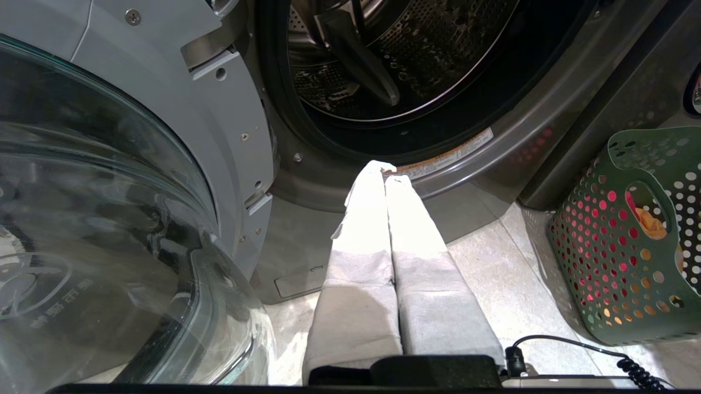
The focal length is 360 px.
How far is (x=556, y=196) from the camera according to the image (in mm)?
873

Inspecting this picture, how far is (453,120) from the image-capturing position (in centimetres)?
60.5

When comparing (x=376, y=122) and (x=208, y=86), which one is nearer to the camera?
(x=208, y=86)

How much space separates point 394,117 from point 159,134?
1.435 ft

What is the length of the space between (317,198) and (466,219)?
16.24 inches

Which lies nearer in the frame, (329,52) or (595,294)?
(595,294)

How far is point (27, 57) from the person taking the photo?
17.8 centimetres

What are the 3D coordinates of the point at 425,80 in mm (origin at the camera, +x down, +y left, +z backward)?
(-234, -152, -710)

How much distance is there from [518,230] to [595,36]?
0.509 m

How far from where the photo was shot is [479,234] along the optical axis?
90.3 centimetres

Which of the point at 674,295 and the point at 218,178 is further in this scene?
the point at 674,295

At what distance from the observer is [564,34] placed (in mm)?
493

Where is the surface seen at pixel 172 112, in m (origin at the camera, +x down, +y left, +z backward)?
(-0.058, 0.119, -0.241)

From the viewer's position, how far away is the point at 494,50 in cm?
59.9

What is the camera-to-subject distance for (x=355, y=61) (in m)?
0.861

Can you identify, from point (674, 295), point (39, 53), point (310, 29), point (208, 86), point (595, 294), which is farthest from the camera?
point (310, 29)

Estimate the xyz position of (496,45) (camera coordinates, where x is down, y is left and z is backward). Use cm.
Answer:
(-25.4, -24.6, -59.5)

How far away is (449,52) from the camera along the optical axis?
0.696 metres

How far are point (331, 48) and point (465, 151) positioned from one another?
45.7 cm

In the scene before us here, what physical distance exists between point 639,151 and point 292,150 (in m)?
0.746

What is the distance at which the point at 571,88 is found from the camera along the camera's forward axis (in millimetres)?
566

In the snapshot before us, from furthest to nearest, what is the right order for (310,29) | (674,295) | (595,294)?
(310,29), (595,294), (674,295)
